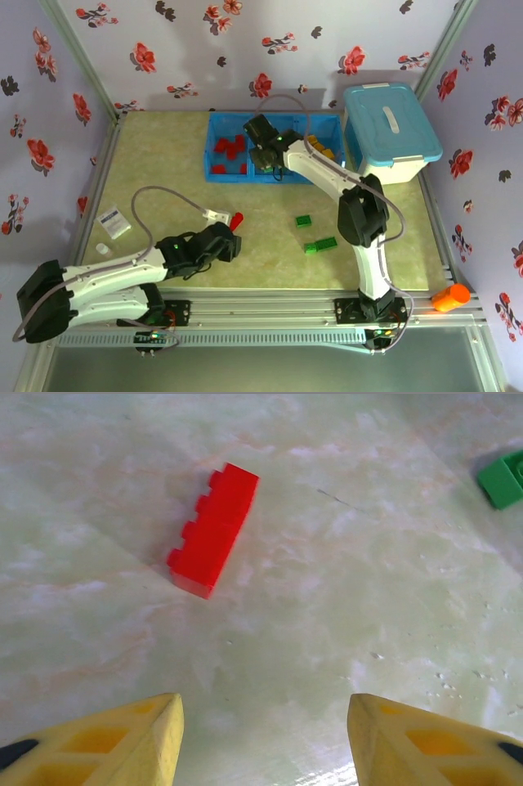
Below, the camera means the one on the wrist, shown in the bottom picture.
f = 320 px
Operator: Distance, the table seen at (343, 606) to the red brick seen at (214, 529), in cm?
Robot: 8.8 centimeters
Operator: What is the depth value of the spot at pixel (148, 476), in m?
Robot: 0.187 meters
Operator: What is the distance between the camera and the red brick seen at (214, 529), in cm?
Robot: 15.4 centimeters
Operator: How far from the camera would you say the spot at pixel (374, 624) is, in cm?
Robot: 19.0 centimeters
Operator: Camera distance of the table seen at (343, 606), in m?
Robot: 0.189 meters
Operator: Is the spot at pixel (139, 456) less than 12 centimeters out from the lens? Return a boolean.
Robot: False
